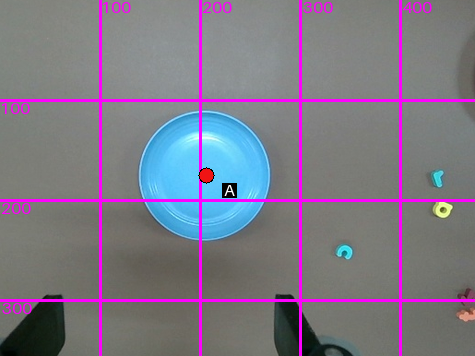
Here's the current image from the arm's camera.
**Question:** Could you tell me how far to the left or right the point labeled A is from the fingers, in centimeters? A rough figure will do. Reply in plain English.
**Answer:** 3cm to the right to line up with the point labeled A.

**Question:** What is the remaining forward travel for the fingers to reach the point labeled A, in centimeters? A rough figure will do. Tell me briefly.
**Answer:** Looks like 40cm.

